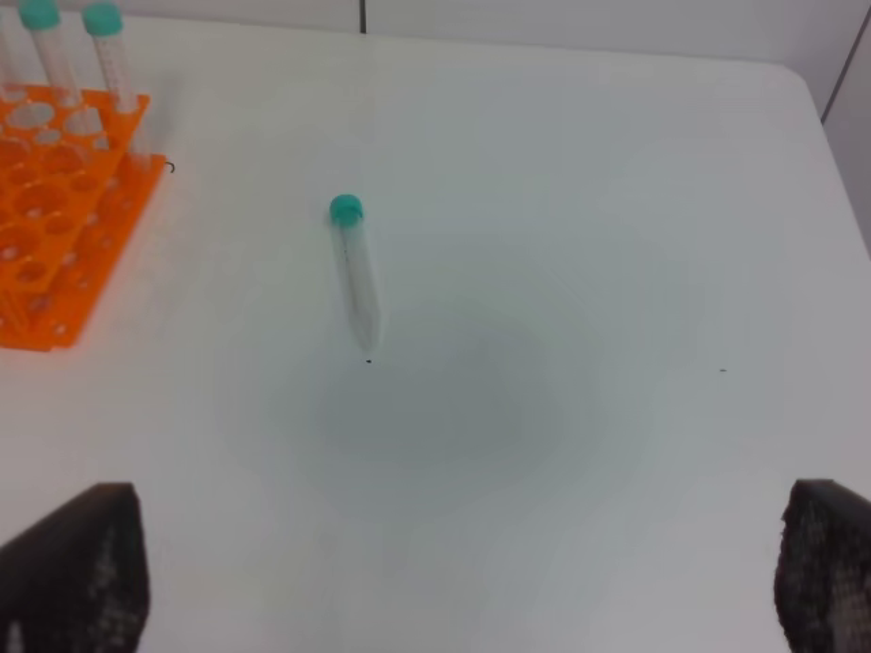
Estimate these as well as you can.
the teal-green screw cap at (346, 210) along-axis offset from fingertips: 441mm
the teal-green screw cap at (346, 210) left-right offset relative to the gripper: left 61mm
